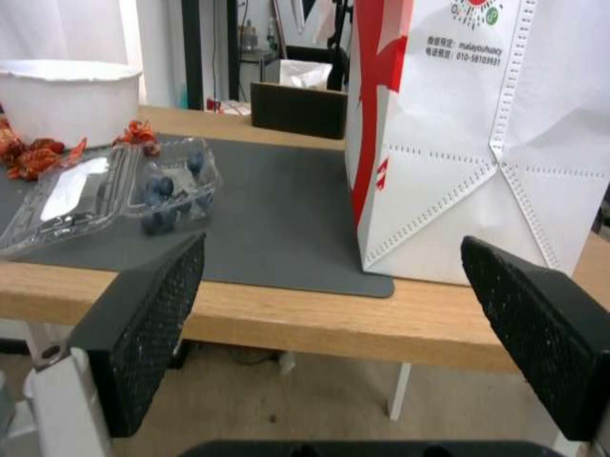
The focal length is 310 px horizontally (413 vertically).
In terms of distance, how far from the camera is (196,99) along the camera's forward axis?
3.298ft

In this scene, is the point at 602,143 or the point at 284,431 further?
the point at 284,431

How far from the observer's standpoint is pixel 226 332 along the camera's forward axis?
0.739ft

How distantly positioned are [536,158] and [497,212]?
0.130ft

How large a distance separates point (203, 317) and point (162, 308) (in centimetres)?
14.7

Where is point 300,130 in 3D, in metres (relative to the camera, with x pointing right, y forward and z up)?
(-0.012, 0.727, 0.183)

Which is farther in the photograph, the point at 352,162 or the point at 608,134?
the point at 352,162

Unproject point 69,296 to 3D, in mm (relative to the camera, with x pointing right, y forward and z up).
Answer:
(-185, 240, -37)

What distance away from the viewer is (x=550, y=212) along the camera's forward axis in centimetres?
24.1

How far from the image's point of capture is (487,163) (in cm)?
23.5

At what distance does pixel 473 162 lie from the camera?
236 mm

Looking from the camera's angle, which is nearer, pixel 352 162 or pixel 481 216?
pixel 481 216

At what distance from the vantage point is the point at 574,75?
21.1 cm

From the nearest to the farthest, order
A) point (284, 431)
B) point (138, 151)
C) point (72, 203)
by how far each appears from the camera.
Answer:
point (72, 203)
point (138, 151)
point (284, 431)

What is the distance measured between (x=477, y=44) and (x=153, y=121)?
70.3 cm

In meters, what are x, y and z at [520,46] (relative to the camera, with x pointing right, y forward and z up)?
(0.149, 0.209, 0.098)

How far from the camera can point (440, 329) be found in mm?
226

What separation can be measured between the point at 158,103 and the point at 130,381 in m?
1.007

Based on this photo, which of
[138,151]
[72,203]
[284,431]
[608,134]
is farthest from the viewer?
[284,431]

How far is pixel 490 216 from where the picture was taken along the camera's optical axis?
9.75 inches

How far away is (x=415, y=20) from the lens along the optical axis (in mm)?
210

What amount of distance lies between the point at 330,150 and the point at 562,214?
43.3 centimetres

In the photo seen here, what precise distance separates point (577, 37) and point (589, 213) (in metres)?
0.102
